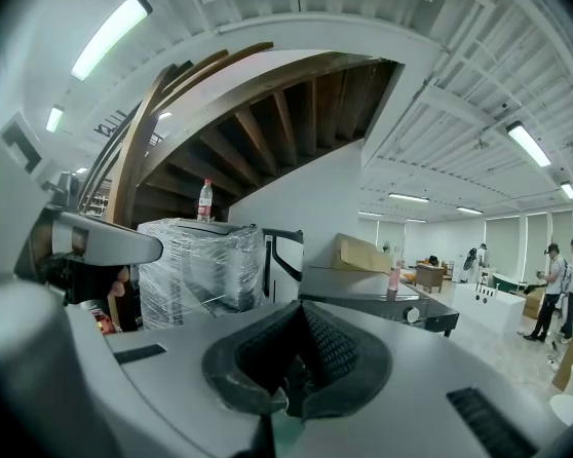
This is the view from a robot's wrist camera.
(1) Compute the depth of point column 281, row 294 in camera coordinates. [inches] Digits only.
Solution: 57.5
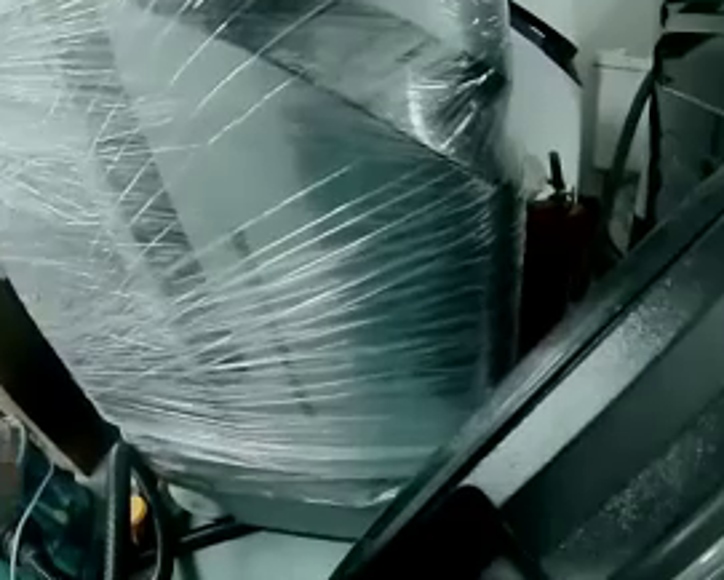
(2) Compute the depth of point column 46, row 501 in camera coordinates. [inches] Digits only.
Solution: 22.1
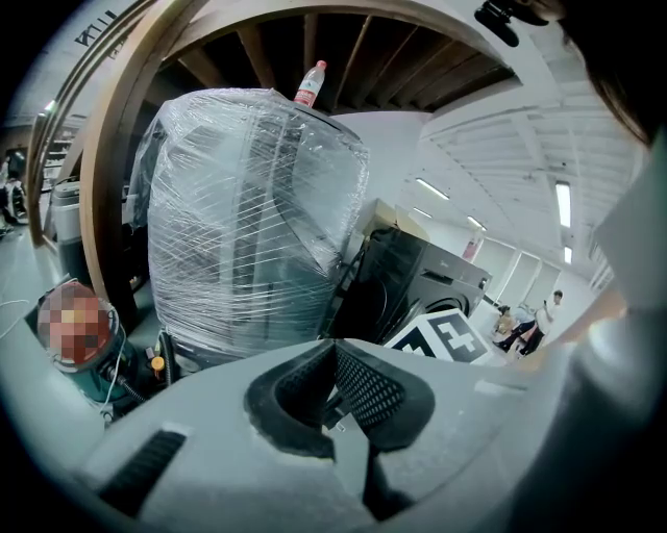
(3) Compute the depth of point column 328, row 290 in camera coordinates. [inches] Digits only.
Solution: 20.7
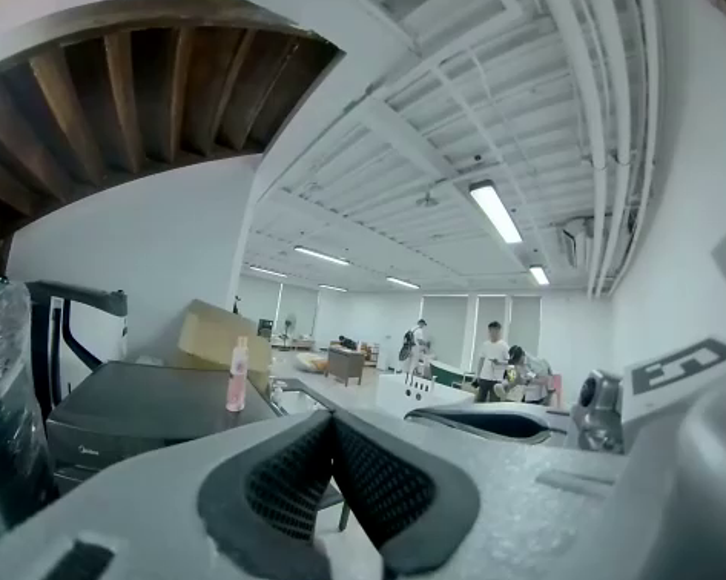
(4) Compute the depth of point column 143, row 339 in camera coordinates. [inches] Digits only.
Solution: 48.3
